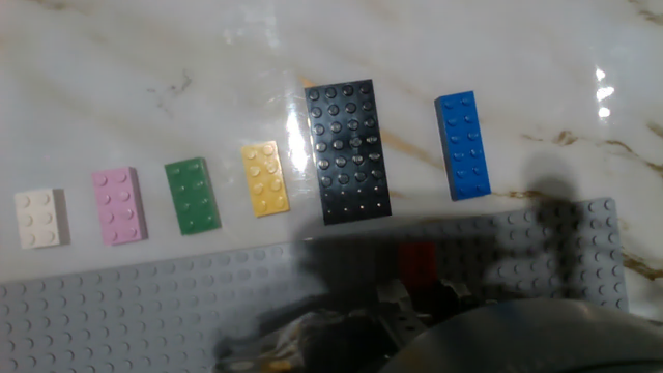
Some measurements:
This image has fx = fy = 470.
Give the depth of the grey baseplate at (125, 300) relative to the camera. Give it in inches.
8.3
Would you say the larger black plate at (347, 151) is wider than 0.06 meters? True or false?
False.
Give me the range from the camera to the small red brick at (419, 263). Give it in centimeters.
21.3
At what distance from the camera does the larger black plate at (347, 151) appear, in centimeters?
21.7
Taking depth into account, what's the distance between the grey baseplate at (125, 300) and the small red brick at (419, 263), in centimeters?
13.3
